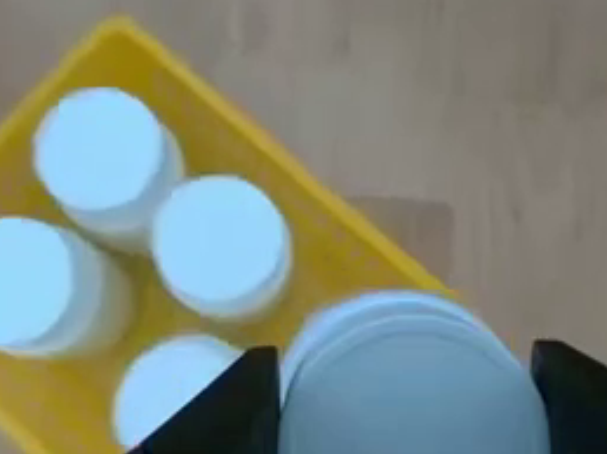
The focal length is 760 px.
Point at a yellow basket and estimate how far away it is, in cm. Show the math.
Location: (48, 396)
Opposite edges: (7, 433), (279, 146)
Size in the image = √((279 − 7)² + (433 − 146)²) = 395 px
Physical size ≈ 11.2 cm
Distance = focal length × physical size / size in the image = 760 × 11.2 / 395 = 21.5 cm
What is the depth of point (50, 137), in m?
0.210
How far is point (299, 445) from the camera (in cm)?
9.4
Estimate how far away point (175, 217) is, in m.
0.207
